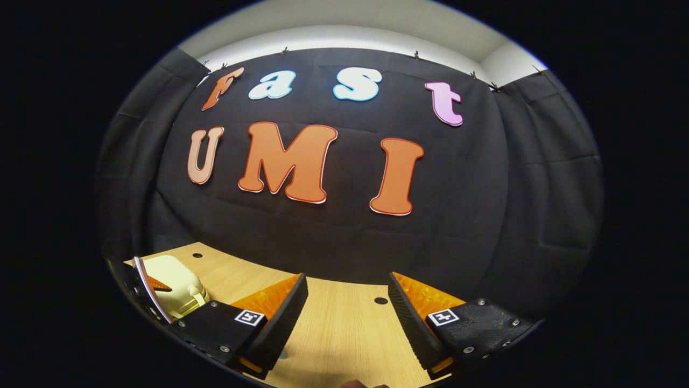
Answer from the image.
1. how about pixel x=408, y=126, is it farther than 900 mm from the camera
(Y/N)
N
2. How far is pixel x=381, y=318 to pixel x=428, y=144?
Somewhere around 696 mm.
3. What's the range from the camera to pixel x=465, y=170?
548 mm, roughly.
4. Is it more than 310 mm from the camera to pixel x=311, y=198? (Y/N)
Y
5. From the viewpoint of this shot, is pixel x=381, y=318 under 190 mm away? (Y/N)
N
6. What's the depth to pixel x=428, y=144?
Depth: 548 mm.
7. need distance pixel x=408, y=126 to pixel x=311, y=198
Estimated: 450 mm.
8. Quick one: depth of pixel x=418, y=201?
Estimated at 569 mm.
